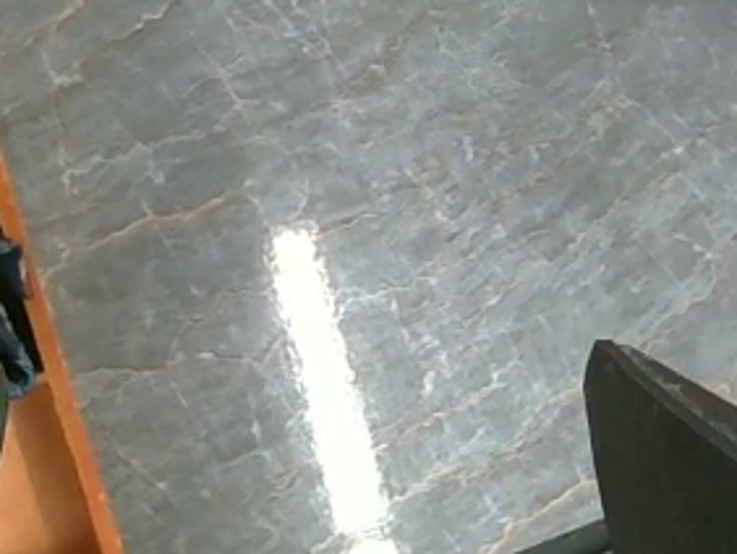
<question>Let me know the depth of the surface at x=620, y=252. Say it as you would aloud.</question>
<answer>forty-eight centimetres</answer>
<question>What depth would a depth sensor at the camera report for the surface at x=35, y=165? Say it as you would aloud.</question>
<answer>thirty-eight centimetres</answer>
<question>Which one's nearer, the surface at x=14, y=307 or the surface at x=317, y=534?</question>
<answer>the surface at x=14, y=307</answer>
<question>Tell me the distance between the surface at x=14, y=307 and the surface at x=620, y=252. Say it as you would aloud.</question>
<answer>twenty-eight centimetres</answer>
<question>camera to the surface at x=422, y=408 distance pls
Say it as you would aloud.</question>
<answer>forty-four centimetres</answer>
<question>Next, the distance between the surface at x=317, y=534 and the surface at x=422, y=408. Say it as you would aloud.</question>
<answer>seven centimetres</answer>
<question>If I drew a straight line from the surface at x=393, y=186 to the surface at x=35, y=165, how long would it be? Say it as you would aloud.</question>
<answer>fifteen centimetres</answer>
